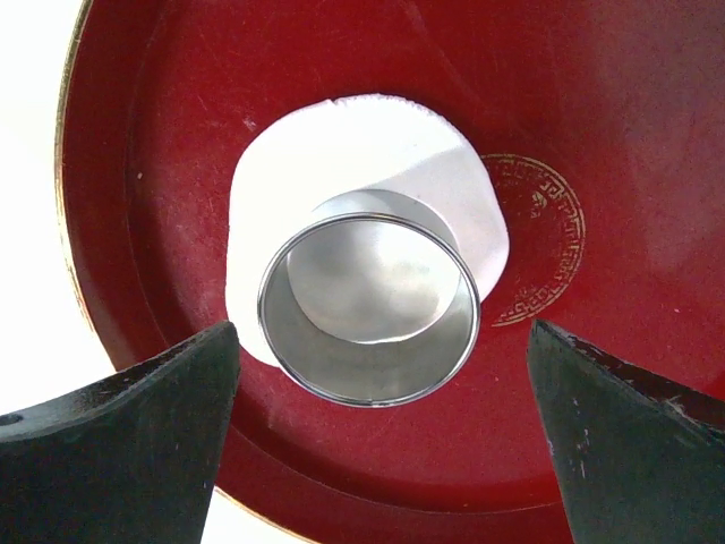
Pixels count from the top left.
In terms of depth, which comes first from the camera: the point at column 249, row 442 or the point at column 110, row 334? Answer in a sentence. Between the point at column 249, row 442 and the point at column 110, row 334, the one more in the foreground is the point at column 110, row 334.
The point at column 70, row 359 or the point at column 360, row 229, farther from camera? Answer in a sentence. Of the point at column 70, row 359 and the point at column 360, row 229, the more remote from the camera is the point at column 70, row 359.
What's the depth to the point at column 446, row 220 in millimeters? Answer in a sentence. In this image, the depth of the point at column 446, row 220 is roughly 182 mm.
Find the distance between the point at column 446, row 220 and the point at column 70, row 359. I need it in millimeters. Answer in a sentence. As the crow flies, the point at column 446, row 220 to the point at column 70, row 359 is 173 mm.
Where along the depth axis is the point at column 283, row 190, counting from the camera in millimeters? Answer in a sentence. The range from the camera to the point at column 283, row 190 is 181 mm.
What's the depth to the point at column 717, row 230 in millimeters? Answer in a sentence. The depth of the point at column 717, row 230 is 183 mm.
